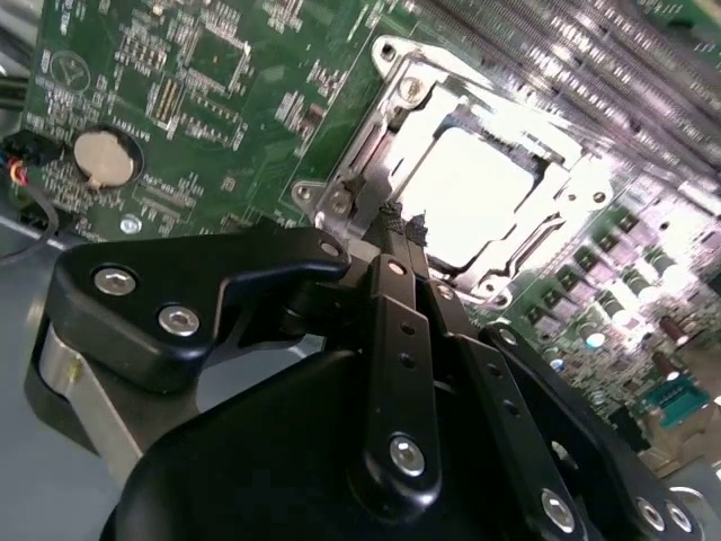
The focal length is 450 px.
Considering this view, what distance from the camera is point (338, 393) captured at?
0.078 meters

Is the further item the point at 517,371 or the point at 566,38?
the point at 566,38

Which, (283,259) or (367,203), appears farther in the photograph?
(367,203)

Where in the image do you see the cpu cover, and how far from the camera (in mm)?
(389, 124), 148 mm

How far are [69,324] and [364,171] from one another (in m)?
0.107

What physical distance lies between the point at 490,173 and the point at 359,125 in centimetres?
4.7

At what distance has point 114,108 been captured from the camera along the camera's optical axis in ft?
0.491

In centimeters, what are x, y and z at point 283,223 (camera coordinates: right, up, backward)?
(-2.9, 1.7, -17.2)

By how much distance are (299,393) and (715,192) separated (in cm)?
17.1

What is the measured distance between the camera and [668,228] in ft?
0.564

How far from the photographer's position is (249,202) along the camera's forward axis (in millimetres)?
167

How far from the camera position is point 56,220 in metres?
0.156

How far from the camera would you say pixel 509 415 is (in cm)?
8.0

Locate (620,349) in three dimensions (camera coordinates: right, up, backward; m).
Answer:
(0.121, -0.038, -0.205)

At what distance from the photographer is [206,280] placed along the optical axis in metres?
0.083

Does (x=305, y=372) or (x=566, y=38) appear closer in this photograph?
(x=305, y=372)

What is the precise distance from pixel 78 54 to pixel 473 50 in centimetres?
12.5

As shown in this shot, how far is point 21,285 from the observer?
0.491 feet
